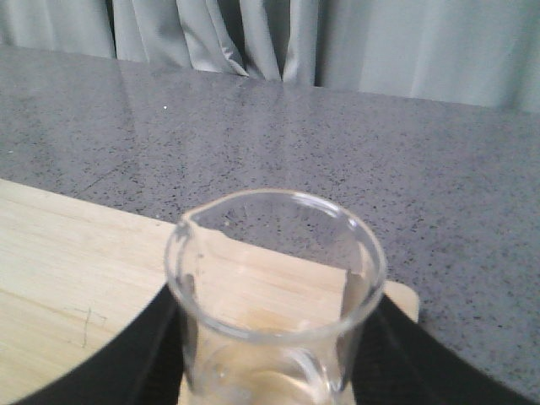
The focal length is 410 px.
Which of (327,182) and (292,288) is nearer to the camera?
(292,288)

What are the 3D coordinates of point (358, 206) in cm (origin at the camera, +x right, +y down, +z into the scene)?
(5.7, 0.9, 27.8)

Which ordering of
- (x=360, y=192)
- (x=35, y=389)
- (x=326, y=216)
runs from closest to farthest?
(x=326, y=216) < (x=35, y=389) < (x=360, y=192)

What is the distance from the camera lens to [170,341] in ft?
0.292

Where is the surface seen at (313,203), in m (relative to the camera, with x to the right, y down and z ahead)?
(0.010, 0.002, 0.099)

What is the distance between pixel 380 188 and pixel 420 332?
0.224 m

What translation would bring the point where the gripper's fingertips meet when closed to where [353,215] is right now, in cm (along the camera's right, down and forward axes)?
(5.1, -1.7, 15.1)

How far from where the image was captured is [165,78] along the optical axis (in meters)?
0.510

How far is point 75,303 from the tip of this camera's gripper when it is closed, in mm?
105

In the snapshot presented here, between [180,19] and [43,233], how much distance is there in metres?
0.398

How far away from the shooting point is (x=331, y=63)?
50.6 centimetres

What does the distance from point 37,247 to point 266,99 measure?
304 mm

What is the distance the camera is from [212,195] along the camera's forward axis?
287 millimetres

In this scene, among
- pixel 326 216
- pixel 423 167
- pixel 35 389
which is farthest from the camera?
pixel 423 167

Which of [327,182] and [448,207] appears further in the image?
[327,182]

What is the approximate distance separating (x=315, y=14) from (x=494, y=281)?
13.87 inches

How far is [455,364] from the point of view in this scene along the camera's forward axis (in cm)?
7.3

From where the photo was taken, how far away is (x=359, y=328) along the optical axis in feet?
0.329

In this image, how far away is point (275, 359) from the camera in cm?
7.4

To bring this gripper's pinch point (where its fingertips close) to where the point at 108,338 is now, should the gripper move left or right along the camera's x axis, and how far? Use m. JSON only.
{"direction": "left", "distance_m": 0.065}

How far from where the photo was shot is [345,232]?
9.7 cm

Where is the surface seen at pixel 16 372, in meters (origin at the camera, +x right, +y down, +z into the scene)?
(-0.092, 0.064, 0.149)

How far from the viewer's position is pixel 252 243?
0.108m

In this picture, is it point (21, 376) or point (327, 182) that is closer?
point (21, 376)

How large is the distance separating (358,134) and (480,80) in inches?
6.60

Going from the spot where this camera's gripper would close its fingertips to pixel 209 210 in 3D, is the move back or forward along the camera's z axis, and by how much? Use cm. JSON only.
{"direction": "back", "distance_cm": 2.5}

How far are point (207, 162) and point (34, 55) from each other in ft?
1.385
